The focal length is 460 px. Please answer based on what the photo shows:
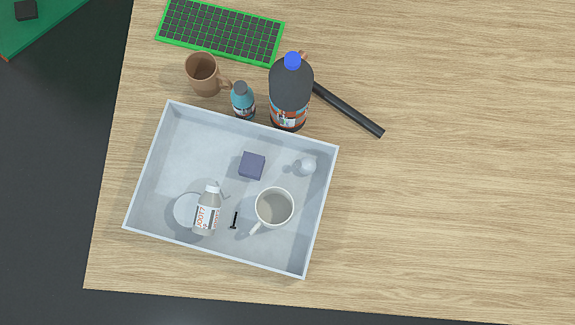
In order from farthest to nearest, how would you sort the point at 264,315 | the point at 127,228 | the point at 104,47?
the point at 104,47 → the point at 264,315 → the point at 127,228

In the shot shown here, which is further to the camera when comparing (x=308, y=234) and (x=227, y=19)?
(x=227, y=19)

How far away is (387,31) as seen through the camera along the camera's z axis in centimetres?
116.8

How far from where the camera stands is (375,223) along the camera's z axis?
105.7 cm

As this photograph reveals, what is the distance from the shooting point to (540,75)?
1.150 metres

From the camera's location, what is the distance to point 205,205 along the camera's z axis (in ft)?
3.150

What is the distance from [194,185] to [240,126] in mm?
171

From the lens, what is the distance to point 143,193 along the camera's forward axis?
1027 millimetres

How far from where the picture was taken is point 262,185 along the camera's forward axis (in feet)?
3.502

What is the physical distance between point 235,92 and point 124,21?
1163 millimetres

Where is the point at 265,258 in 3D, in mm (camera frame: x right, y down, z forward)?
(-49, 217, 1030)

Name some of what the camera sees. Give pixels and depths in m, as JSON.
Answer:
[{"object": "mug", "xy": [202, 70], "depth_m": 1.127}, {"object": "bottle", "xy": [243, 101], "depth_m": 0.982}, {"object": "keyboard", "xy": [221, 32], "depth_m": 1.138}, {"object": "cube", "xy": [251, 165], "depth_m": 1.027}]

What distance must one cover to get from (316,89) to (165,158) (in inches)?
15.53

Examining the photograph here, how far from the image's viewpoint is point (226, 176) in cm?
107.0

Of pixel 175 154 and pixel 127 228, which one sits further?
pixel 175 154

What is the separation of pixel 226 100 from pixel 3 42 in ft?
4.117

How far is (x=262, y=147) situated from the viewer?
1.088 meters

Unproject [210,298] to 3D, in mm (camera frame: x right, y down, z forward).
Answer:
(-169, 299, 1011)
